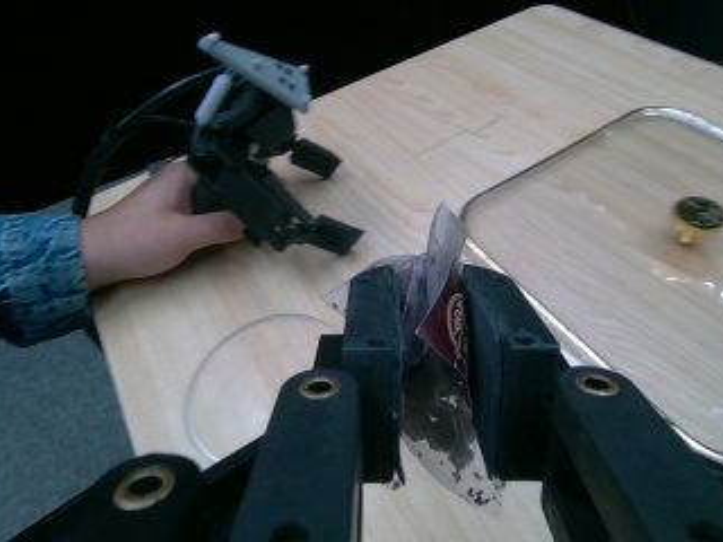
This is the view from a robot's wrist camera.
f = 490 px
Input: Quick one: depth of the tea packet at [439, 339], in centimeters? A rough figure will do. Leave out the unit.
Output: 9
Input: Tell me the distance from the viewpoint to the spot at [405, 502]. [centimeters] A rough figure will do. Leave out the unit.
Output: 25
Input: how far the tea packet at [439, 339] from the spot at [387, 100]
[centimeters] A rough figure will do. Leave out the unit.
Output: 46
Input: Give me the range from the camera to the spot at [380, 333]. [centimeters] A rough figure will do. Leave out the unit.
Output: 8
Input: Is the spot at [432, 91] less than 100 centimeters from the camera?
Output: yes
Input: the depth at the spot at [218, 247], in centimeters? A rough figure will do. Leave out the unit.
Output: 40
